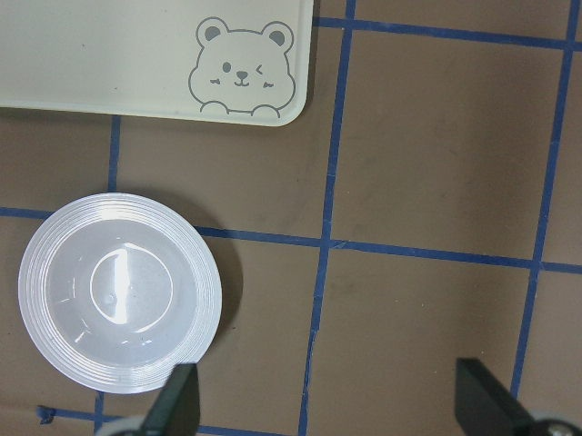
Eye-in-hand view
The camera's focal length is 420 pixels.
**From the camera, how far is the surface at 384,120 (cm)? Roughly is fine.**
46

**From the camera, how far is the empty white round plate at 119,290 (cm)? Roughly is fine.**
48

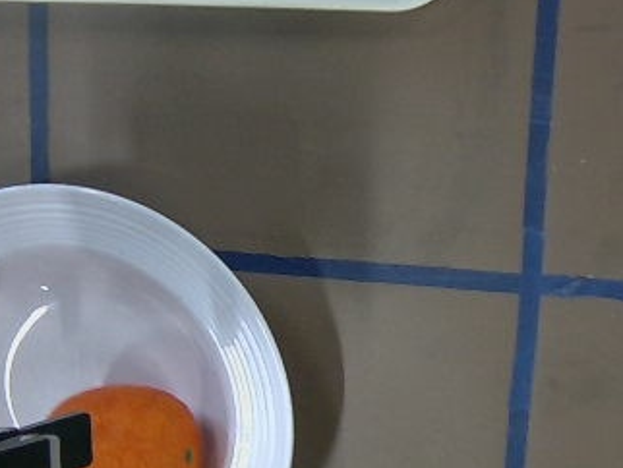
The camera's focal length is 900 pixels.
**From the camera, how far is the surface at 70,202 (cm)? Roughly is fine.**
43

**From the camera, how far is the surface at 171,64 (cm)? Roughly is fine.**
44

